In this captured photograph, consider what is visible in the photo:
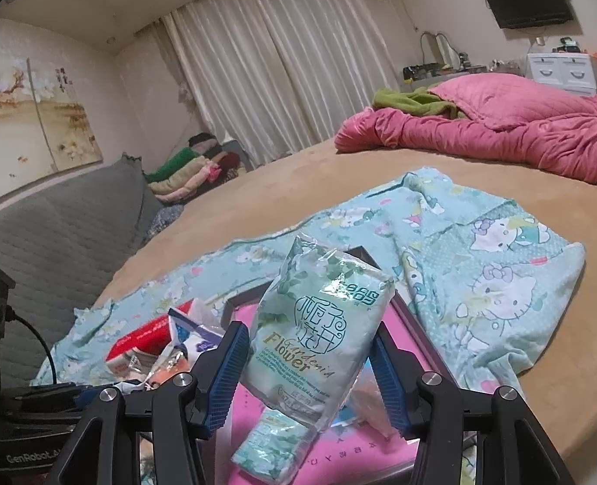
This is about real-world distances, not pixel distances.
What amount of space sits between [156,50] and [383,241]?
325.1 centimetres

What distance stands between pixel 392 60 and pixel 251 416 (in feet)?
11.397

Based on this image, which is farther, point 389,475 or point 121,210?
point 121,210

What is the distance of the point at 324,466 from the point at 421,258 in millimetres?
280

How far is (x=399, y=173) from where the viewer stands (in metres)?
0.672

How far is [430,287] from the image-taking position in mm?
285

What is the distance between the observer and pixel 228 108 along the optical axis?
2514mm

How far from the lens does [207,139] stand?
2607 mm

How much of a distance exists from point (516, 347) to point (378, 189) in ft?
1.674

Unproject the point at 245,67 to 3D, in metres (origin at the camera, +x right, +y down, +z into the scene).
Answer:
(-0.574, -1.848, 2.359)

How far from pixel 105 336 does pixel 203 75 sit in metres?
2.728

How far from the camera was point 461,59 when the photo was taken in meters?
1.850

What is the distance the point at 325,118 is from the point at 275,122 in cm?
53.7

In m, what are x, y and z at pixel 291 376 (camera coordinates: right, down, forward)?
(-0.003, 0.055, 0.100)

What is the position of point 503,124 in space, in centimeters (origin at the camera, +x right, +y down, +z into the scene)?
(48.6, -29.4, 46.0)

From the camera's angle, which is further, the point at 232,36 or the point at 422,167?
the point at 232,36

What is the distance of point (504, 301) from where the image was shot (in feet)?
0.718

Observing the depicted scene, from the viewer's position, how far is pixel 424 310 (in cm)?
24.4

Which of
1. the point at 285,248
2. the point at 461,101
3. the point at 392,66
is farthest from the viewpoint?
the point at 392,66

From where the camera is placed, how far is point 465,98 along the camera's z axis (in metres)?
0.713

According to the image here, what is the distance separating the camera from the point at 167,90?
2345 mm

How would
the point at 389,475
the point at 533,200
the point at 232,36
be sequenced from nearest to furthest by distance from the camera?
the point at 389,475 < the point at 533,200 < the point at 232,36

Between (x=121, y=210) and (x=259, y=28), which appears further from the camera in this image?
(x=259, y=28)
